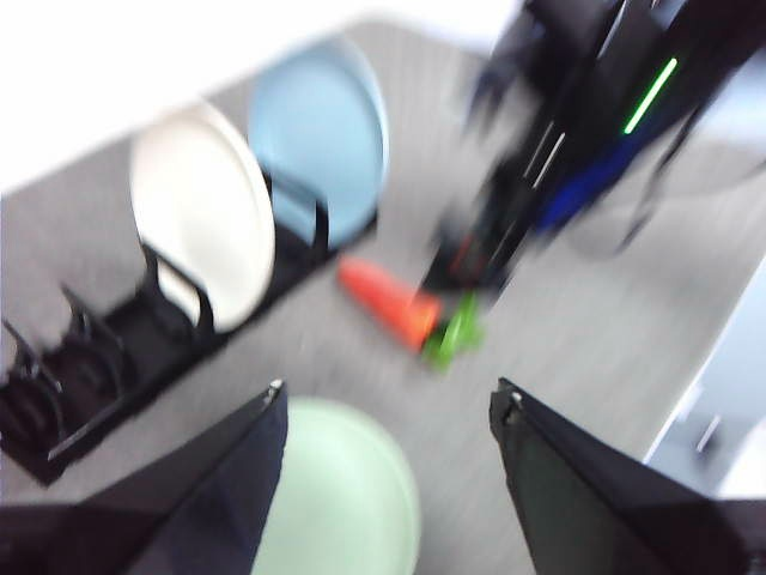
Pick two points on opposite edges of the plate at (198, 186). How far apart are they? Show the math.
True size ≈ 19.8 cm
Edge pixels: (155, 125), (257, 302)
Size in the image = sqrt((257 - 155)^2 + (302 - 125)^2) = 204 px
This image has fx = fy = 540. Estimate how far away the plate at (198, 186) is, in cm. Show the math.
Depth = focal length * true size / size in the image = 540 * 19.8 / 204 = 52.4 cm
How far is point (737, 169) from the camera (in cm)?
70.5
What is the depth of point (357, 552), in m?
0.404
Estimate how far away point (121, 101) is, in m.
0.781
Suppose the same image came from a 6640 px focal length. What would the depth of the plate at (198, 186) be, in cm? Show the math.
Depth = focal length * true size / size in the image = 6640 * 19.8 / 204 = 644.5 cm
